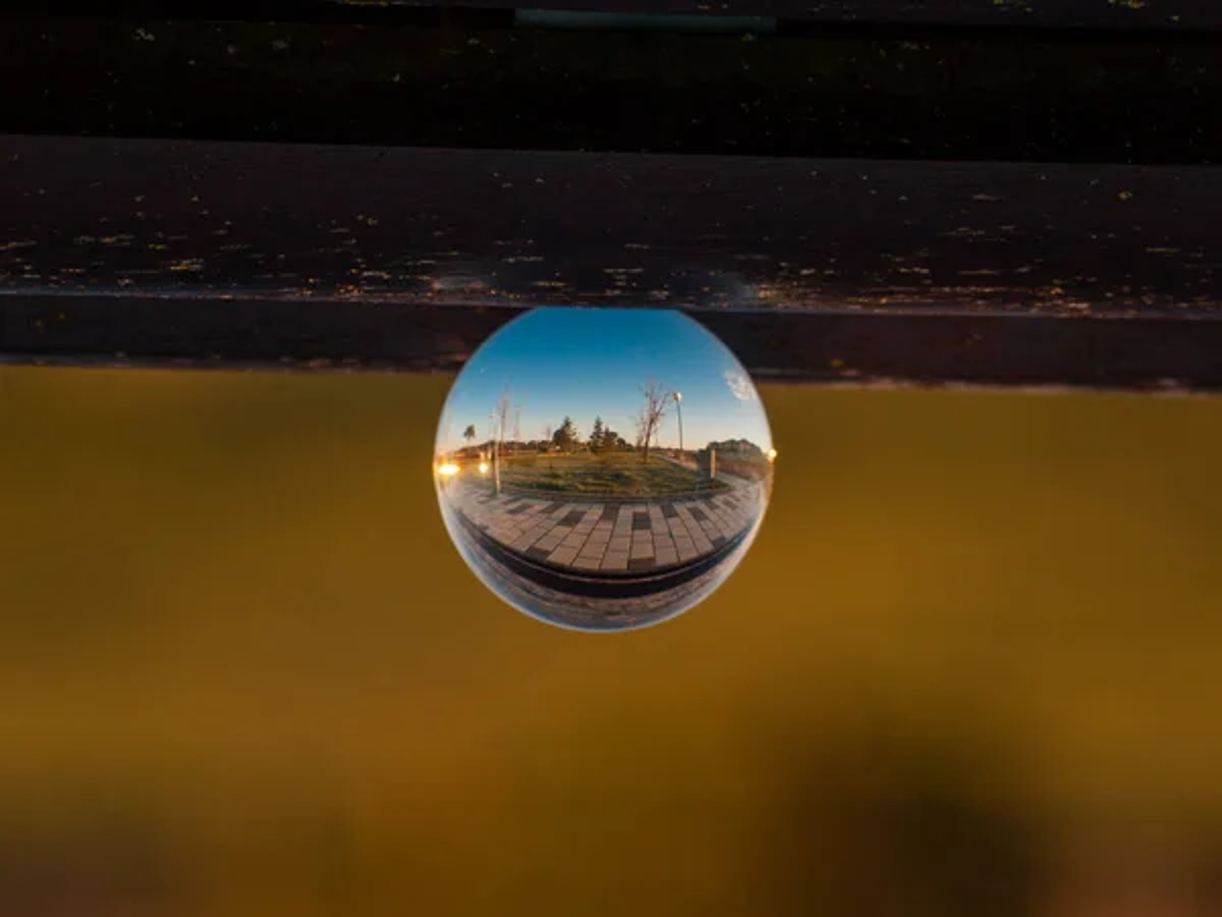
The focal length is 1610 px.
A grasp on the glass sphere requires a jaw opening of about 3.1 inches.
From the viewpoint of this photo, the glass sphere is 14.7 inches away.
